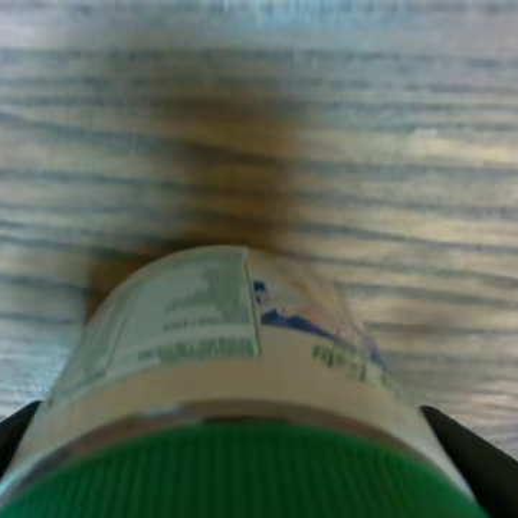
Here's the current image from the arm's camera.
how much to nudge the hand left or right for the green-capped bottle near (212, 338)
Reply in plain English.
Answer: I'd say 4 mm to the left.
